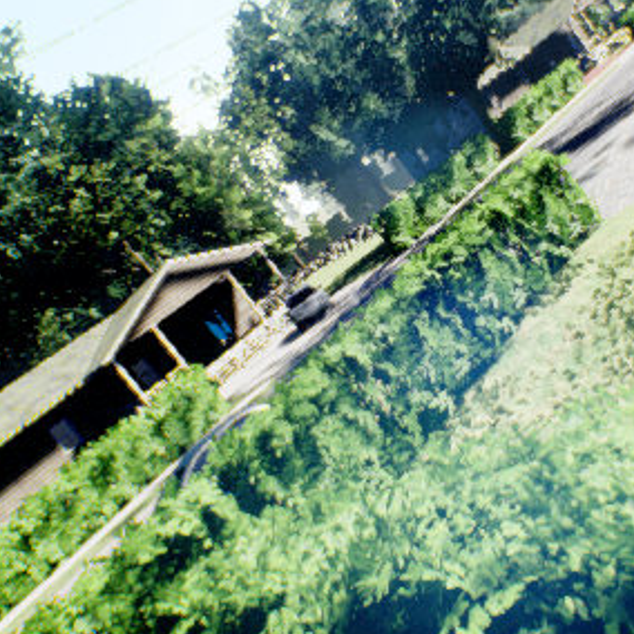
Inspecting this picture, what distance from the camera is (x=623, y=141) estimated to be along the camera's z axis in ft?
63.6

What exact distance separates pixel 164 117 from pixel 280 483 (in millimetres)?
63438

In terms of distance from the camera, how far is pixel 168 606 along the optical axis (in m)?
7.30

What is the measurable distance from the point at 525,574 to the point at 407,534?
61.5 inches

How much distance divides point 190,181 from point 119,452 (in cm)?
4327

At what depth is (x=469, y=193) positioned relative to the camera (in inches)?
1407

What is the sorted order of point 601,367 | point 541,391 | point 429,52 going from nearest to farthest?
point 601,367 → point 541,391 → point 429,52

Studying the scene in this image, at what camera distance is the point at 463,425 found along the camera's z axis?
10299 millimetres

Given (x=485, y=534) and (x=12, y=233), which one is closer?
(x=485, y=534)

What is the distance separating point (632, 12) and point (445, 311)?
164 ft

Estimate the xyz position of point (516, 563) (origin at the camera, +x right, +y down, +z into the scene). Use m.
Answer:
(0.99, 1.19, 3.53)

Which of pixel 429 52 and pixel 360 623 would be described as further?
pixel 429 52

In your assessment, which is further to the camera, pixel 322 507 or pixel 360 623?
pixel 322 507

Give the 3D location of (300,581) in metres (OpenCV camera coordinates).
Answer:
(-0.07, 1.83, 5.35)

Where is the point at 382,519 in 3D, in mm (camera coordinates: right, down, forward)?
(434, 1225, 4563)

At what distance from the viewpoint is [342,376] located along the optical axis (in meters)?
10.2

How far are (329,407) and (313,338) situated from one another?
19.6 meters

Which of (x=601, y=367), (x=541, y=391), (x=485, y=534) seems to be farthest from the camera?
(x=541, y=391)

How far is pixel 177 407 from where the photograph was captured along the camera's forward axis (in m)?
26.9

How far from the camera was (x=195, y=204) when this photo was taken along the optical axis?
213 feet

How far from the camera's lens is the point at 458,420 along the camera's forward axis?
34.9ft

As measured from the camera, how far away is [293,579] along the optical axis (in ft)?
16.8

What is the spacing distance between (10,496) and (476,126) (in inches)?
1524
